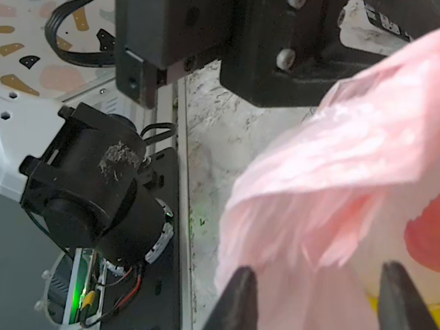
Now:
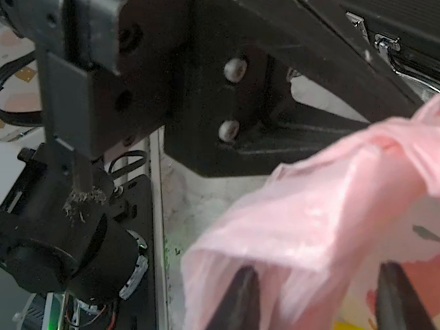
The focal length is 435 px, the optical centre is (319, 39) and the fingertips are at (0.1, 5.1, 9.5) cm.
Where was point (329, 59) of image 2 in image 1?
out of view
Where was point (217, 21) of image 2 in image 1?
out of view
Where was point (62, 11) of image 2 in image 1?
out of view
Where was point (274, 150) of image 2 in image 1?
[329, 79]
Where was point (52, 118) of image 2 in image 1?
[124, 30]
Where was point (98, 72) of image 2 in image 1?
out of view
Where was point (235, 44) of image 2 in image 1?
out of view
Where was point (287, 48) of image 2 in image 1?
out of view
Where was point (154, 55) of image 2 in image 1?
out of view
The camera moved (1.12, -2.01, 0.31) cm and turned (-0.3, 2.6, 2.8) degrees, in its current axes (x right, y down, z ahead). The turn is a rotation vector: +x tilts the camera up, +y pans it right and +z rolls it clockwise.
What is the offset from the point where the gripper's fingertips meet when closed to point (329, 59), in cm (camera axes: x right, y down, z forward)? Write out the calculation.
Same point in image 1: out of view, so can't triangulate
Estimated depth ≈ 12.2 cm
Right of the camera = (x − centre x) × depth ÷ focal length = (329 − 319) × 12.2 ÷ 435 = 0.3 cm
Down from the camera = (y − centre y) × depth ÷ focal length = (59 − 39) × 12.2 ÷ 435 = 0.6 cm
From the fingertips = (right, down, depth) − fingertips = (0.3, 0.6, 12.2) − (0.1, 5.1, 9.5) = (0.2, -4.5, 2.7) cm
Between the fingers? no
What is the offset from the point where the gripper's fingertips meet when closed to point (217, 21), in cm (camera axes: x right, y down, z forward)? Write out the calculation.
Same point in image 1: out of view, so can't triangulate
Estimated depth ≈ 12.0 cm
Right of the camera = (x − centre x) × depth ÷ focal length = (217 − 319) × 12.0 ÷ 435 = -2.8 cm
Down from the camera = (y − centre y) × depth ÷ focal length = (21 − 39) × 12.0 ÷ 435 = -0.5 cm
From the fingertips = (right, down, depth) − fingertips = (-2.8, -0.5, 12.0) − (0.1, 5.1, 9.5) = (-2.9, -5.6, 2.5) cm
Between the fingers? no
